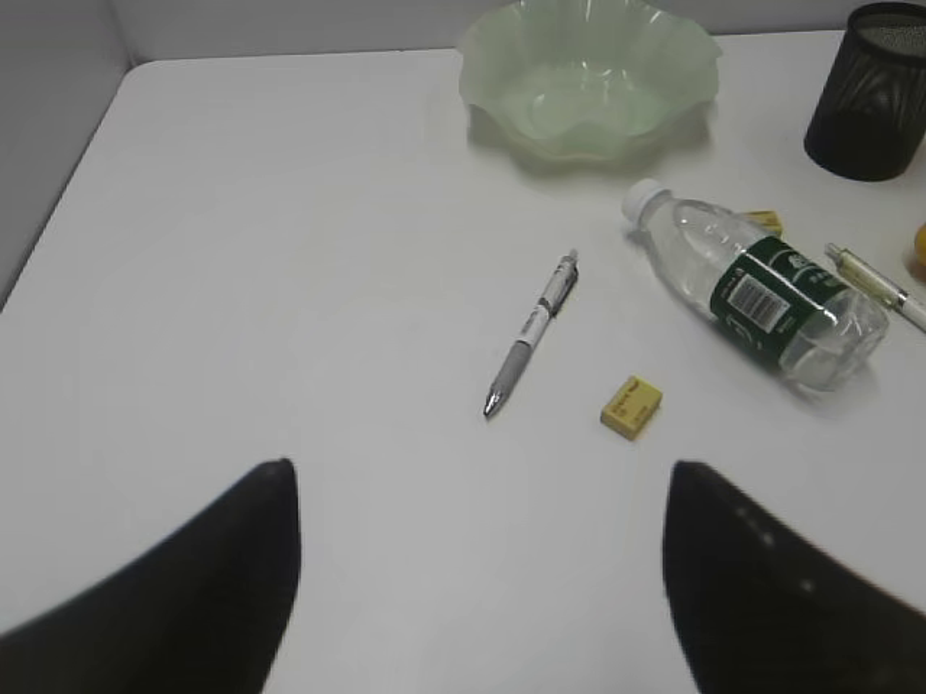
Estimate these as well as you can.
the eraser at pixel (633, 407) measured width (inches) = 0.9
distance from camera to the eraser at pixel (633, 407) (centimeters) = 40.1
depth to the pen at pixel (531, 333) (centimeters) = 44.1
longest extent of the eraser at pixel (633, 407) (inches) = 1.4
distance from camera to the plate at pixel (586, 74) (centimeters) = 64.2
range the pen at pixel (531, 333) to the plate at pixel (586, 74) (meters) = 0.312
